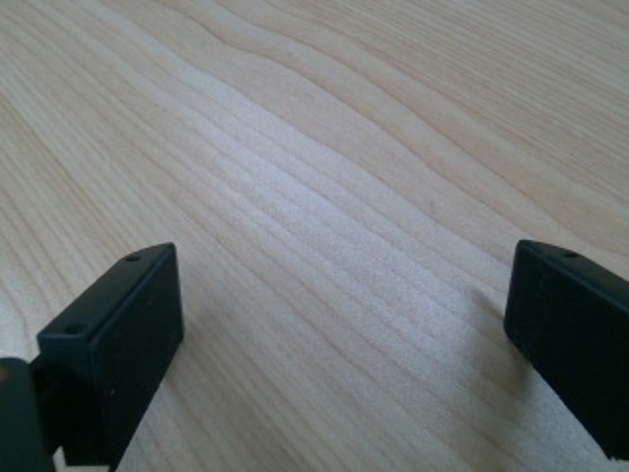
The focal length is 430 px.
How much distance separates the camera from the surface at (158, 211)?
Measured from the camera, the surface at (158, 211) is 0.118 meters away.
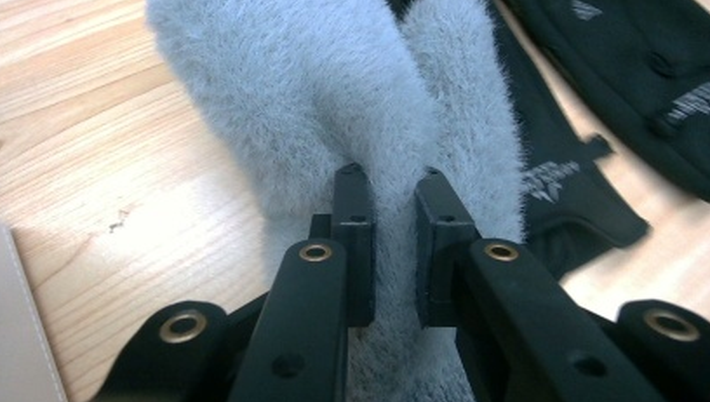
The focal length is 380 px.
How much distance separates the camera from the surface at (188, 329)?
Measured from the camera, the surface at (188, 329) is 0.061 meters away.
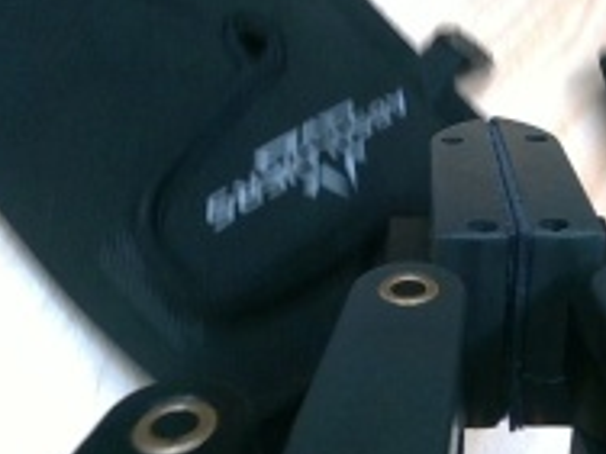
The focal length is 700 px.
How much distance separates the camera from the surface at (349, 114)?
Measured from the camera, the surface at (349, 114) is 0.147 meters away.
